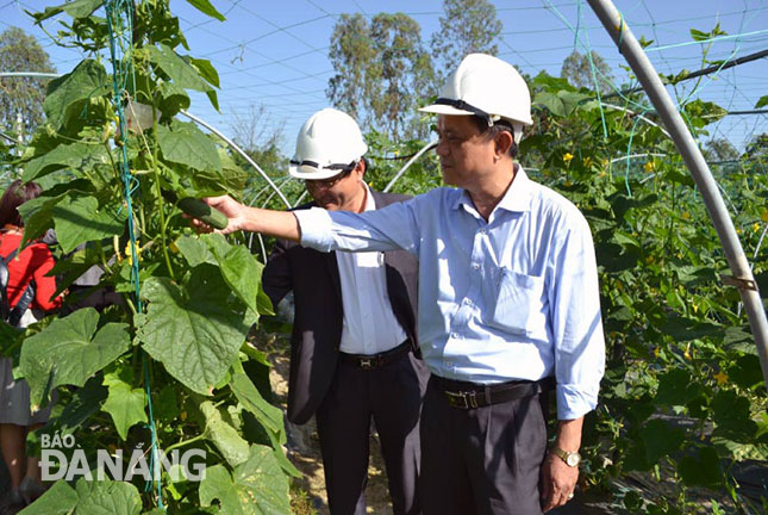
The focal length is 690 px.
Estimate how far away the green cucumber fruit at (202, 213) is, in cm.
150.0
